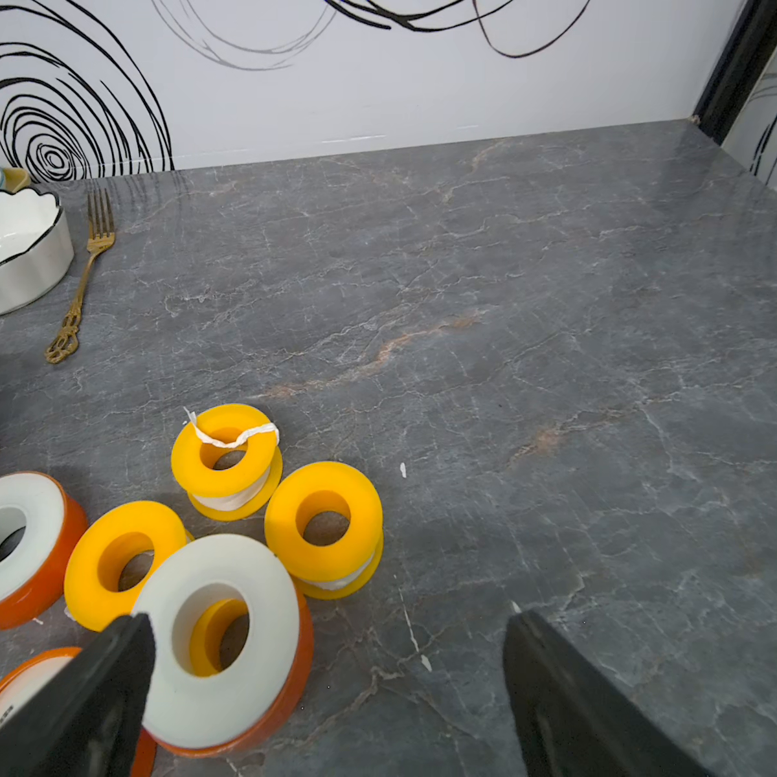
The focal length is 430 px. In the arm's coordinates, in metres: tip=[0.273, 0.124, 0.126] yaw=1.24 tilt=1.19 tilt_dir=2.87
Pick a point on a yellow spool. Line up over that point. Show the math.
Yellow spool: pixel (139, 527)
Where the gripper would land: (371, 712)
Gap right in the image ≈ -0.112 m
Gap up in the image ≈ 0.070 m
Image right, in the arm's axes = (cos(yaw), sin(yaw)) = (cos(1.24), sin(1.24)) = (0.325, 0.946)
Image up, in the arm's axes = (-sin(yaw), cos(yaw)) = (-0.946, 0.325)
Move = gap right × image right + gap up × image up = -0.112 × (0.325, 0.946) + 0.070 × (-0.946, 0.325) = (-0.103, -0.083) m
Goal = tip + move = (0.273, 0.124) + (-0.103, -0.083) = (0.170, 0.041) m
Length of the move = √((-0.103)² + (-0.083)²) = 0.132 m
Lined up before moving (within 0.02 m)? 0.132 ≥ 0.02, so no
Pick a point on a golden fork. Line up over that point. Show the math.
Golden fork: pixel (61, 349)
Where the gripper would land: (371, 712)
Gap right in the image ≈ -0.225 m
Gap up in the image ≈ 0.215 m
Image right, in the arm's axes = (cos(yaw), sin(yaw)) = (cos(1.24), sin(1.24)) = (0.325, 0.946)
Image up, in the arm's axes = (-sin(yaw), cos(yaw)) = (-0.946, 0.325)
Move = gap right × image right + gap up × image up = -0.225 × (0.325, 0.946) + 0.215 × (-0.946, 0.325) = (-0.277, -0.143) m
Goal = tip + move = (0.273, 0.124) + (-0.277, -0.143) = (-0.004, -0.019) m
Length of the move = √((-0.277)² + (-0.143)²) = 0.312 m
Lined up before moving (within 0.02 m)? 0.312 ≥ 0.02, so no
